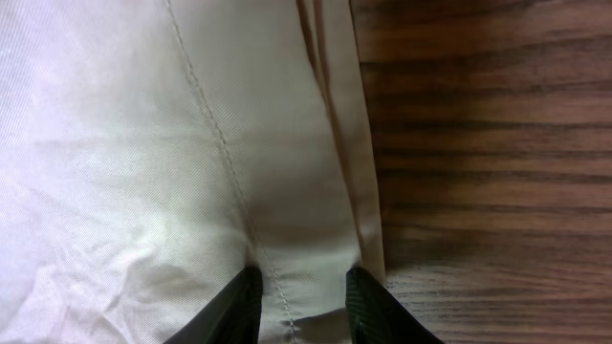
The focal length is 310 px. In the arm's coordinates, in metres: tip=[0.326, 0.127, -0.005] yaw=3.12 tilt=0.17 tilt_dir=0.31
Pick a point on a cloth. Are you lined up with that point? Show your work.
Cloth: at (187, 161)
Where the gripper would land: (304, 278)
Gap right in the image ≈ -0.033 m
Gap up in the image ≈ 0.037 m
Image right, in the arm's axes = (cos(yaw), sin(yaw)) = (cos(3.12), sin(3.12)) = (-1.000, 0.022)
Image up, in the arm's axes = (-sin(yaw), cos(yaw)) = (-0.022, -1.000)
Move = gap right × image right + gap up × image up = -0.033 × (-1.000, 0.022) + 0.037 × (-0.022, -1.000) = (0.032, -0.038) m
Target = tip + move = (0.326, 0.127) + (0.032, -0.038) = (0.358, 0.089) m
Distance to move = √(0.032² + (-0.038)²) = 0.050 m
Lined up (within 0.02 m)? 0.050 ≥ 0.02, so no
